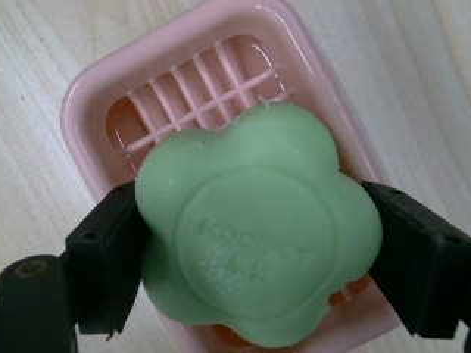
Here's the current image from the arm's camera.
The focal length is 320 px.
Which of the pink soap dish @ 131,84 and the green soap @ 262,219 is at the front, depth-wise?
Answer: the green soap
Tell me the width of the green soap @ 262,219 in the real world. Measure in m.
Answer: 0.054 m
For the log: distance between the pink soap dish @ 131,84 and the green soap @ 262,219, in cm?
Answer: 6.7 cm
